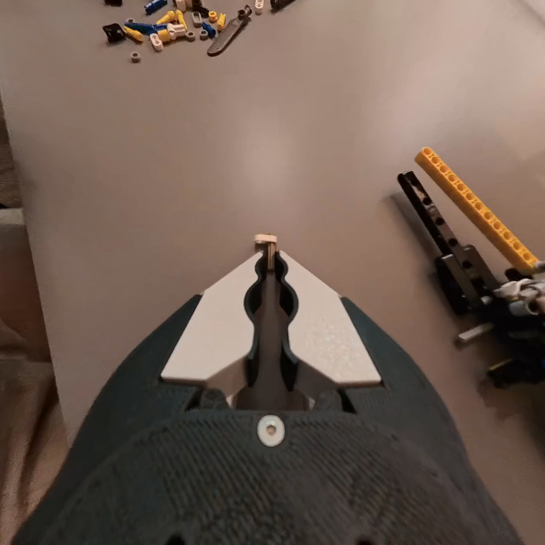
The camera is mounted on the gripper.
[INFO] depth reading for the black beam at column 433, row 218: 15.2 cm
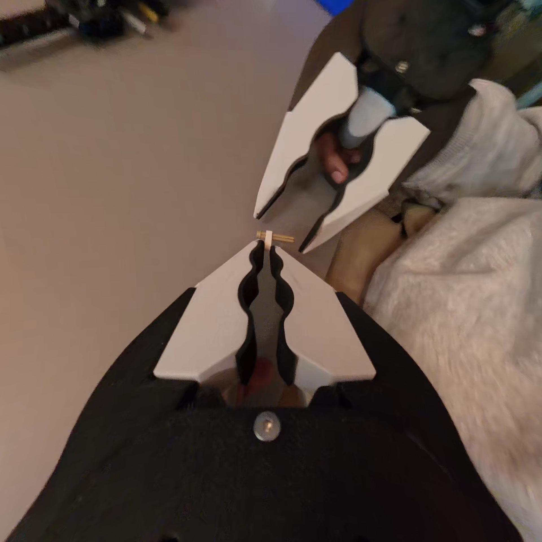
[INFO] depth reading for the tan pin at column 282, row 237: 15.4 cm
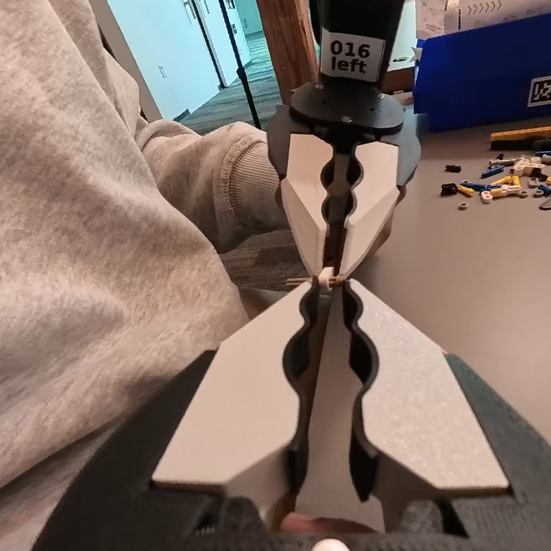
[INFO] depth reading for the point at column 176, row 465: 6.7 cm
